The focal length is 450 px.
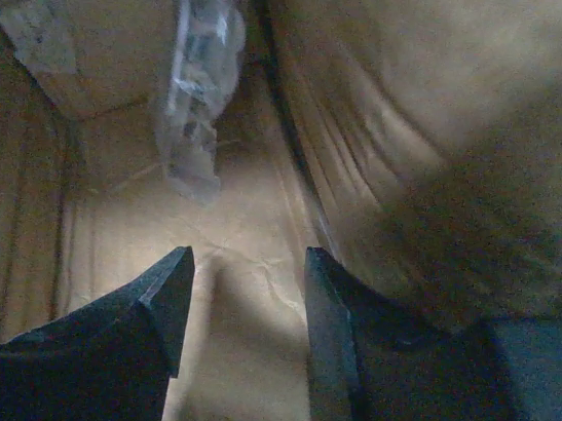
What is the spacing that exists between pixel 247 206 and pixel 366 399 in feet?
0.470

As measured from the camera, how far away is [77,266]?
0.205 m

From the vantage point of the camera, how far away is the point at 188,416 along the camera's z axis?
16.2cm

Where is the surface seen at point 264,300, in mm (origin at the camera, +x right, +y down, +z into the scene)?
(-7, 36, 181)

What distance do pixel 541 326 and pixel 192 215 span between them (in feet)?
0.611

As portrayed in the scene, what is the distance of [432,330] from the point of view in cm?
8.0

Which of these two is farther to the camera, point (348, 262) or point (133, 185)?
point (133, 185)

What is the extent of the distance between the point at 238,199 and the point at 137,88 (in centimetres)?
9.7

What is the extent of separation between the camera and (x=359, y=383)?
75 mm

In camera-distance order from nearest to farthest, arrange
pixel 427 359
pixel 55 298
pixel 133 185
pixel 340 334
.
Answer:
pixel 427 359, pixel 340 334, pixel 55 298, pixel 133 185

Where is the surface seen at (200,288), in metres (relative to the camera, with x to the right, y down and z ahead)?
(-0.034, 0.033, 0.189)

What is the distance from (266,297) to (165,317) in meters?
0.068

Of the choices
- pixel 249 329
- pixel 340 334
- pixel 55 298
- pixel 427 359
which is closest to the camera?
pixel 427 359

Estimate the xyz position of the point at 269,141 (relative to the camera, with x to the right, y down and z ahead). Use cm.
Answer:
(-0.6, -3.5, 22.4)

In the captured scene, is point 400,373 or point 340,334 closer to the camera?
point 400,373

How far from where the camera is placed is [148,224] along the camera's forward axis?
21.2cm

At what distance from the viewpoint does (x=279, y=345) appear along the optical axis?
6.72 inches

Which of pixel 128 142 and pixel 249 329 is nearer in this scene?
pixel 249 329

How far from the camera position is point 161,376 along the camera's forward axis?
11.4cm

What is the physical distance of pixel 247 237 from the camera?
0.650ft

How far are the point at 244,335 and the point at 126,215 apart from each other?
8.8 centimetres

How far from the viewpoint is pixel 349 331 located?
0.083m

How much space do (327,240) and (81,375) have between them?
13.4 centimetres
